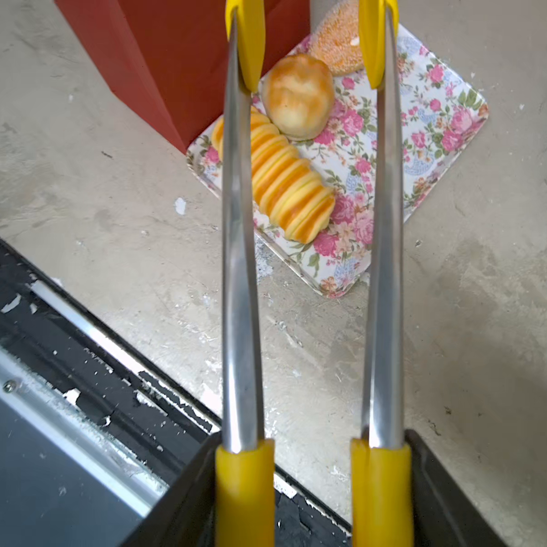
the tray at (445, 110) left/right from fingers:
right 6.2 in
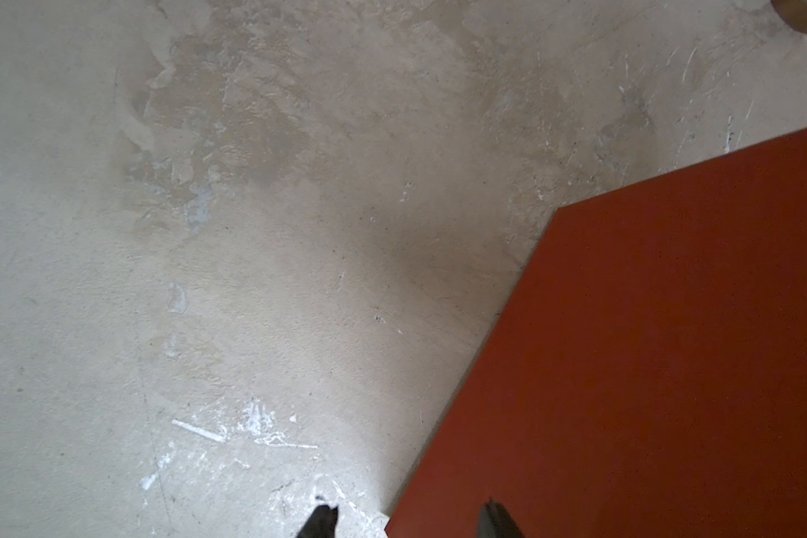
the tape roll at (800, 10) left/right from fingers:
right 11.3 in
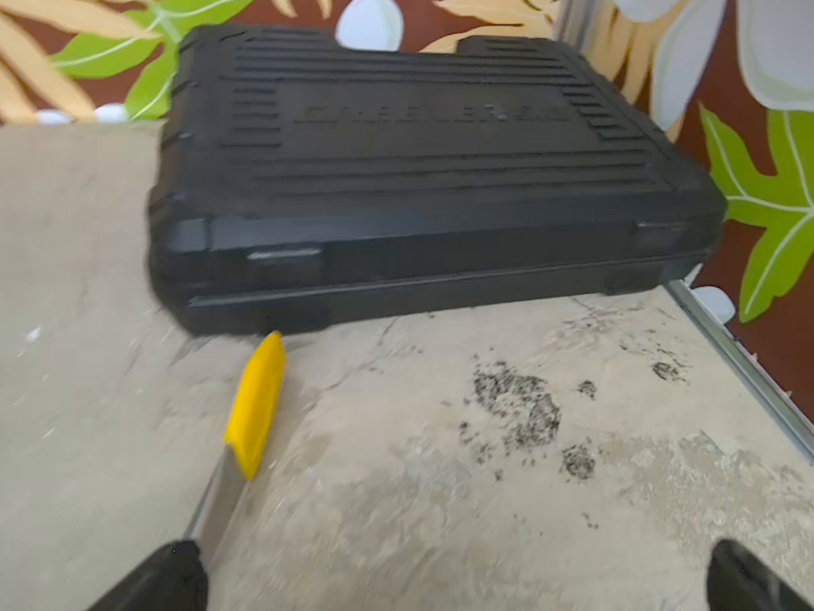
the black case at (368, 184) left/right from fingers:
left 1.8 in
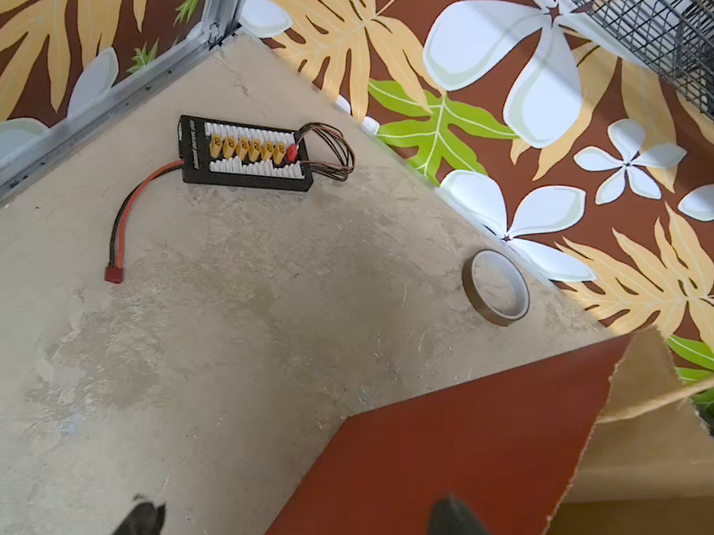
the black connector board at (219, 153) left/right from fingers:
left 3.4 in
